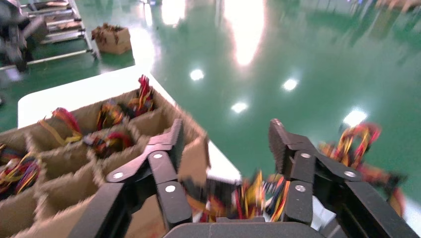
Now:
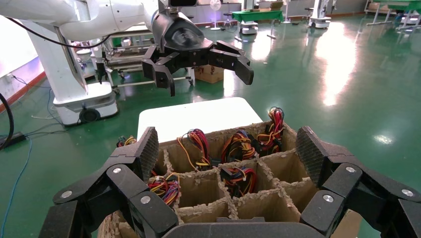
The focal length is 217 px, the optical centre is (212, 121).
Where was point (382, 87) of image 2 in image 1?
[280, 40]
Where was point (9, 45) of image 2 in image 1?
out of view
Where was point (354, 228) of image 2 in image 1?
[200, 161]
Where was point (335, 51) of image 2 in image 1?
[242, 10]
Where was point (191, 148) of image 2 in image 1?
[60, 126]
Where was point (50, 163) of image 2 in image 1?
out of view
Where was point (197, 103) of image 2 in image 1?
[94, 77]
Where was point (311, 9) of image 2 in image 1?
out of view
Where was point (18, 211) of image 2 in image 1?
out of view
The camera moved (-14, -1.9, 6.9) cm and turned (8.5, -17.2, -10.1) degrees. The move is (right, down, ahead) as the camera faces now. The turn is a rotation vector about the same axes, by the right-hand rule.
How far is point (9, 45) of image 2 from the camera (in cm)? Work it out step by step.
Same point in image 1: out of view, so can't triangulate
Estimated depth ~ 330.5 cm
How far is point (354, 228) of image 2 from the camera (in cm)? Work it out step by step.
Same point in image 1: (200, 161)
Lens distortion: small
Corrected for the turn = (200, 161) rotated by (-8.5, 17.2, 10.1) degrees = (256, 200)
Shift in x = 256 - 354 = -98 px
Pixels from centre = 256 - 212 = 44 px
Depth = (focal length * move right - pixels from centre * move ahead) / shift = (217 * (-14) - 44 * 6.9) / (-98) = (-3038 - 303.6) / (-98) = -3341.6 / (-98) = 34.1 cm
